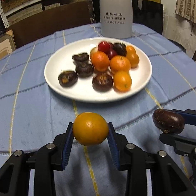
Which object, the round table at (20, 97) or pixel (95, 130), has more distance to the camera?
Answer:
the round table at (20, 97)
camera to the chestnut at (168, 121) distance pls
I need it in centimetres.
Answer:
9.0 centimetres
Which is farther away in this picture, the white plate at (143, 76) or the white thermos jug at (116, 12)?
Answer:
the white thermos jug
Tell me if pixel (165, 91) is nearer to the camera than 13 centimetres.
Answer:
no
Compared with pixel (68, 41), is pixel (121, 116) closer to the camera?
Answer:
yes
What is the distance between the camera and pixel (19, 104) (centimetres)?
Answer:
21.8 centimetres
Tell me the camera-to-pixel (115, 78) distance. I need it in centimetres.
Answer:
19.8 centimetres
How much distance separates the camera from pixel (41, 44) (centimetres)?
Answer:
42.9 centimetres
